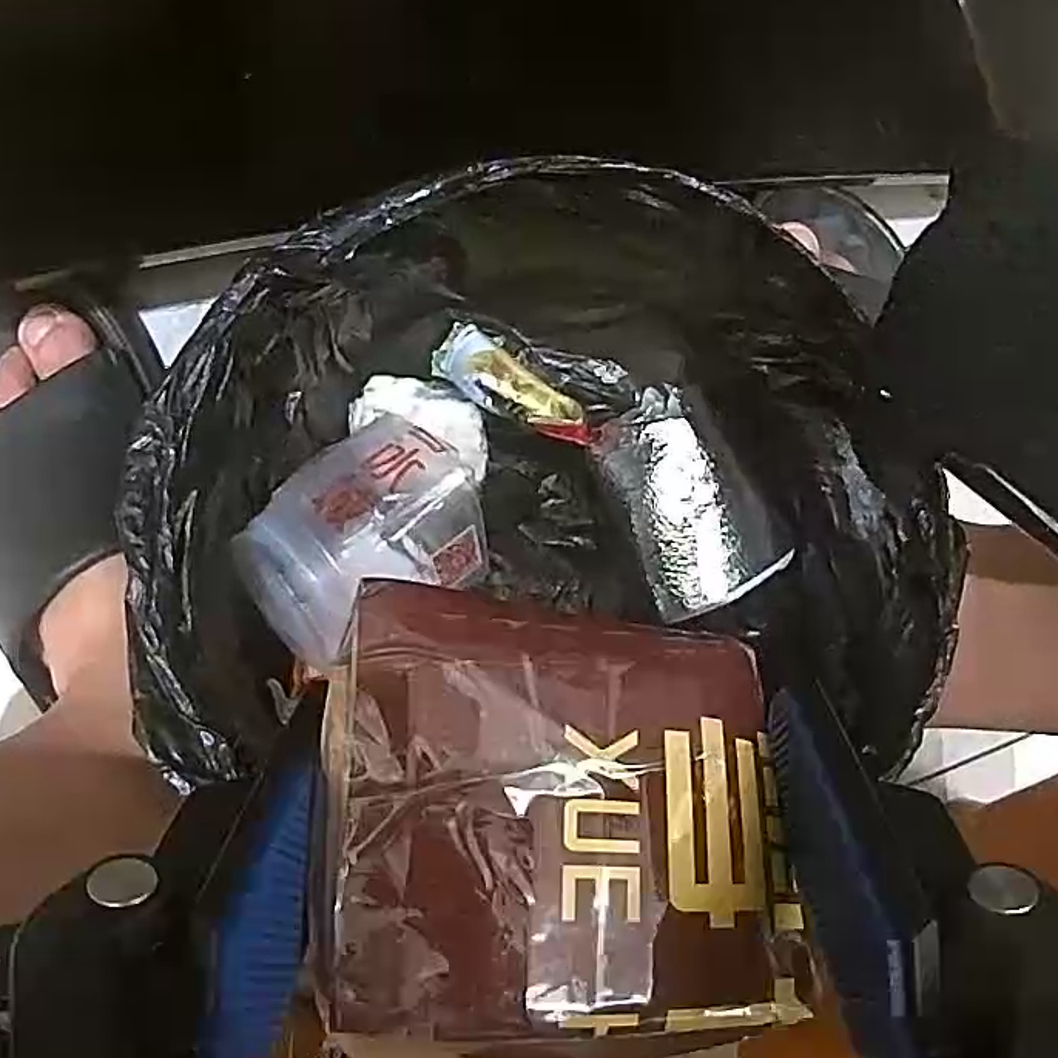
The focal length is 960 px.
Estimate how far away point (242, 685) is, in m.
0.28
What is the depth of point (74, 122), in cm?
32.9
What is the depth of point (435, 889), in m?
0.09
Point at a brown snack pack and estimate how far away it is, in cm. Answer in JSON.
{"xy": [552, 875], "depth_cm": 9.2}
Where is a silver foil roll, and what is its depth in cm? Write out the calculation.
Pixel: (707, 540)
Edge pixels: (623, 416), (736, 596)
Apparent size = √((736 − 623)² + (596 − 416)²) = 213 px
Real size ≈ 8.4 cm
Depth = focal length × real size ÷ apparent size = 960 × 8.4 ÷ 213 = 37.9 cm
